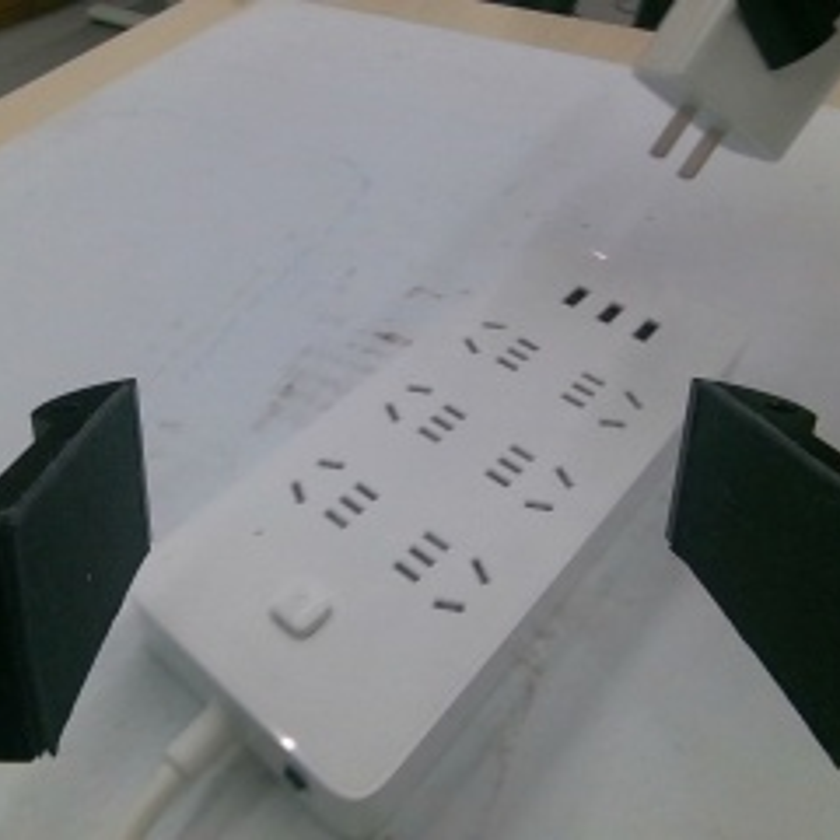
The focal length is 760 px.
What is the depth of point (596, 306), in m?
0.277
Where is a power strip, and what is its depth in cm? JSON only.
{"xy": [351, 586], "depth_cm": 19.5}
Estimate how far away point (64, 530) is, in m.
0.080
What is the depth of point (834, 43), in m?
0.199
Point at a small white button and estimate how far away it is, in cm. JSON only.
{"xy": [302, 607], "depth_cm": 18.8}
